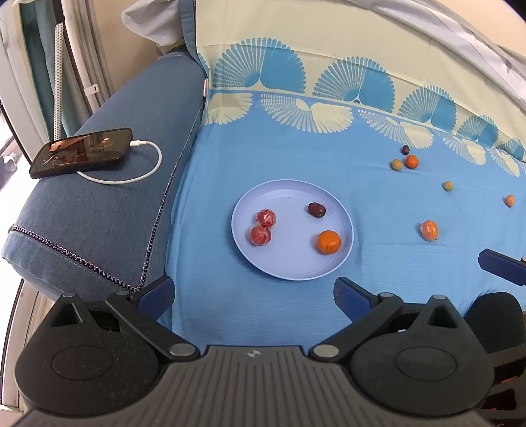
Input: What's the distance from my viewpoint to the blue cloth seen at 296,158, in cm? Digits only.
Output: 51.8
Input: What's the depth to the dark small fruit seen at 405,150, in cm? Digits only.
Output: 53.7
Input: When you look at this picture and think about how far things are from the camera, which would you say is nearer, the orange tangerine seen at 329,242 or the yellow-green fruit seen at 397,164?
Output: orange tangerine
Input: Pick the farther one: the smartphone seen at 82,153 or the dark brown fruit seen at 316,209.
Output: dark brown fruit
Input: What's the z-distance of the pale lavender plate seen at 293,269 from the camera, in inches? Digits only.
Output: 13.9
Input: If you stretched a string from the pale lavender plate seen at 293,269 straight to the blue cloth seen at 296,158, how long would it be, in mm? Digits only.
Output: 268
